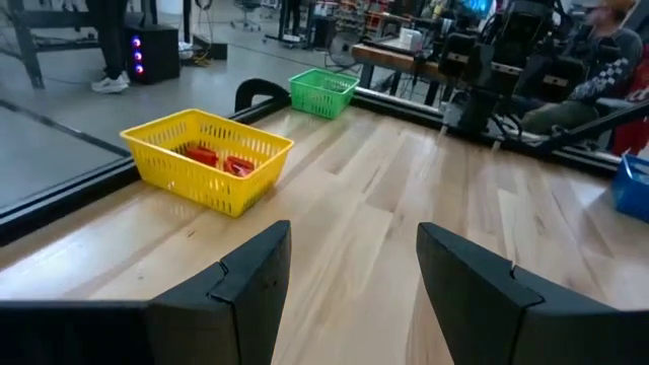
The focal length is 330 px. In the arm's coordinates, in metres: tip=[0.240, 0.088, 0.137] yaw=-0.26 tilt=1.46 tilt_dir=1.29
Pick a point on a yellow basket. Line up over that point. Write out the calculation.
Yellow basket: at (188, 128)
Where the gripper would land: below the picture
Gap right in the picture ~ -0.176 m
Gap up in the picture ~ 0.319 m
Picture right, in the arm's axes = (cos(yaw), sin(yaw)) = (cos(-0.26), sin(-0.26)) = (0.966, -0.257)
Picture up, in the arm's axes = (-sin(yaw), cos(yaw)) = (0.257, 0.966)
Move = gap right * picture right + gap up * picture up = -0.176 * (0.966, -0.257) + 0.319 * (0.257, 0.966) = (-0.088, 0.353) m
New position = tip + move = (0.240, 0.088) + (-0.088, 0.353) = (0.152, 0.441) m
Length of the move = sqrt((-0.088)**2 + 0.353**2) = 0.364 m
Already lined up (within 0.02 m)? 0.364 >= 0.02, so no
